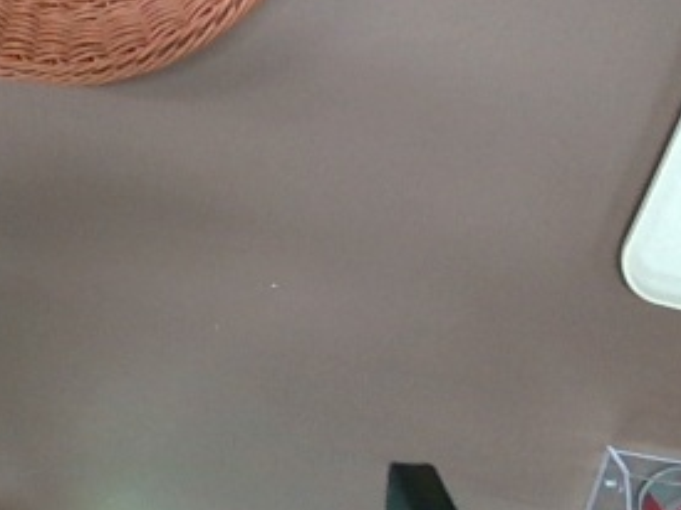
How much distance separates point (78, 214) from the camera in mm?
608

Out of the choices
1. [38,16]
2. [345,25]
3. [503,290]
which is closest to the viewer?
[38,16]

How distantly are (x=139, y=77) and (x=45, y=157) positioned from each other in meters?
0.081

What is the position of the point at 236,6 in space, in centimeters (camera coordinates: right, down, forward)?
(-5.6, -13.5, 51.0)

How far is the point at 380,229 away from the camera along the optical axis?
0.630 meters

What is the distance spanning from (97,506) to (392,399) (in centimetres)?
23.1

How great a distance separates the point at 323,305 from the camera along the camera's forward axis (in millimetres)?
651

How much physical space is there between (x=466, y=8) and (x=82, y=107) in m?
0.239

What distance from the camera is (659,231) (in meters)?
0.646

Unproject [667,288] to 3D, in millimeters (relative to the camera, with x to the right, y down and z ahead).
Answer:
(206, 19, 662)

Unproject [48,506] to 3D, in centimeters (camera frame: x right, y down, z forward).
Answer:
(-21.7, 18.6, 70.5)

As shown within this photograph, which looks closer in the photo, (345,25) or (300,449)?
(345,25)

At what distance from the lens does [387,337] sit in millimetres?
665

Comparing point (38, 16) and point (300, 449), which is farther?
point (300, 449)

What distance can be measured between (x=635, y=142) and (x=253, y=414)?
307mm

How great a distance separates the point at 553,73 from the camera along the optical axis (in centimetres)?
59.6

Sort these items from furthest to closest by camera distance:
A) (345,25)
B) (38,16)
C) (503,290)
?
(503,290), (345,25), (38,16)

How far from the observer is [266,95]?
1.920 ft

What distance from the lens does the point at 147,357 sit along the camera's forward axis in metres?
0.657

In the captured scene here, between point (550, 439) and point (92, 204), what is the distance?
0.356 meters

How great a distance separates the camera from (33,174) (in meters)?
0.594

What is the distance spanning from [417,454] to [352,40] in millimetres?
301
